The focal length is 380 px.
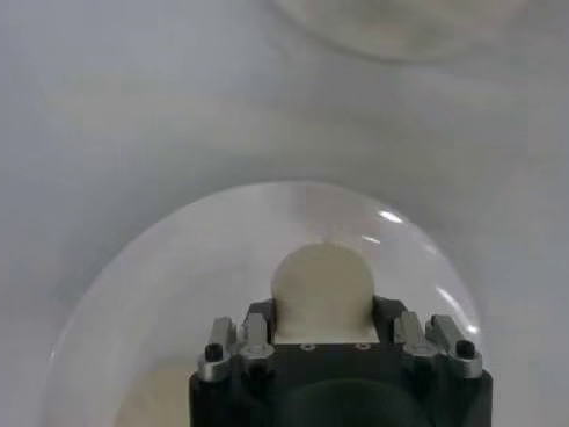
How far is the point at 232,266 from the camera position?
11.00 inches

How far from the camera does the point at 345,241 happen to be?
286mm

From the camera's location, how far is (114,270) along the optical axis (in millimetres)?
259

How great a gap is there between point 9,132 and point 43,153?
2.4 centimetres

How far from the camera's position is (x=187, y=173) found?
28.5 centimetres

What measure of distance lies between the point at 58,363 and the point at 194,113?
193mm

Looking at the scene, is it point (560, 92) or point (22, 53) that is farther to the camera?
point (560, 92)

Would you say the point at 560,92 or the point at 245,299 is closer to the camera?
the point at 245,299

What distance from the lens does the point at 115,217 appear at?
0.275 m

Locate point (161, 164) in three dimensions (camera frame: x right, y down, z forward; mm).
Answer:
(-88, -35, 283)

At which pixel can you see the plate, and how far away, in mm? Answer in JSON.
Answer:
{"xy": [168, 302], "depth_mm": 273}

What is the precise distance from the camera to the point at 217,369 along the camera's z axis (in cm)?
14.3

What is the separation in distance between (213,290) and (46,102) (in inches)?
6.77

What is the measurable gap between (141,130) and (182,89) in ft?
0.138

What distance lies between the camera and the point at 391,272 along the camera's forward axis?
29.2cm

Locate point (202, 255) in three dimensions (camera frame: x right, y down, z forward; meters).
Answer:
(-0.057, 0.030, 0.272)

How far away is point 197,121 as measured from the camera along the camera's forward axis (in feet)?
0.947

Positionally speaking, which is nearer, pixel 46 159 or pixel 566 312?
pixel 46 159
